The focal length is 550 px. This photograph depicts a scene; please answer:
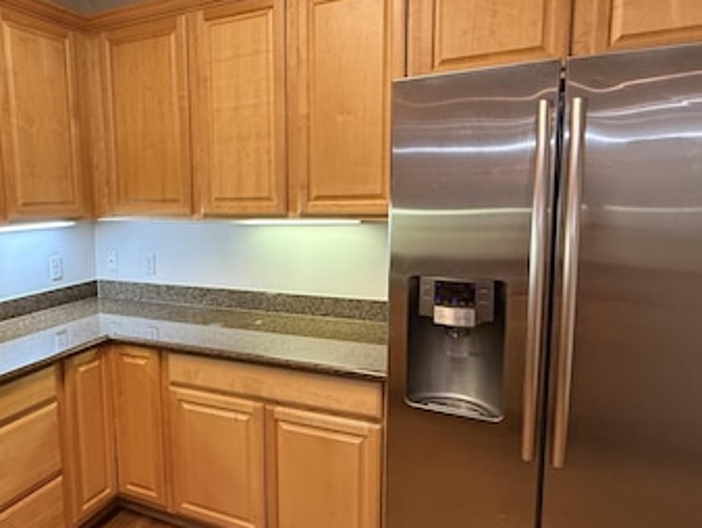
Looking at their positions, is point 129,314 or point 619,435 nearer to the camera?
point 619,435

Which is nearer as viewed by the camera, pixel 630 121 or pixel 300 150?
pixel 630 121

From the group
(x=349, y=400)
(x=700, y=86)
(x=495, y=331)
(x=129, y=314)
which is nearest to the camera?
(x=700, y=86)

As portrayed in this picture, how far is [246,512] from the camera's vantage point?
2.19 m

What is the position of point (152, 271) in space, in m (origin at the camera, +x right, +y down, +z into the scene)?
(-1.09, 0.04, 2.82)

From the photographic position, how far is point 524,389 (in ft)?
5.12

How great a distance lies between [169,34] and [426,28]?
1.06 m

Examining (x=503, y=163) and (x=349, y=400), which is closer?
(x=503, y=163)

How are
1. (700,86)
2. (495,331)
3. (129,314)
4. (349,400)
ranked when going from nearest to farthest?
(700,86) < (495,331) < (349,400) < (129,314)

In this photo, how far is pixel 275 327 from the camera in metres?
2.41

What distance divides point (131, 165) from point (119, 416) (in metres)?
1.14

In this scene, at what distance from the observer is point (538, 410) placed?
5.16 feet

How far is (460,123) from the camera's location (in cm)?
154

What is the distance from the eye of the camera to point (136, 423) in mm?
2257

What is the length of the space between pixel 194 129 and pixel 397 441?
4.83 feet

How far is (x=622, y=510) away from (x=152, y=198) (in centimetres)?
197

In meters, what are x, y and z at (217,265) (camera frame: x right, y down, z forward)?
(-0.70, 0.00, 2.70)

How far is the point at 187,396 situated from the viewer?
7.13ft

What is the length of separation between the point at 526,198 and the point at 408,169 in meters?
0.30

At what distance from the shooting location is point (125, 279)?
9.47ft

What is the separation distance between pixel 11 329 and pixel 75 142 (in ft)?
2.97

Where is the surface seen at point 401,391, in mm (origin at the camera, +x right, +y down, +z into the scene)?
(125, 373, 1684)

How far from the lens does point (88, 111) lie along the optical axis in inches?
92.8
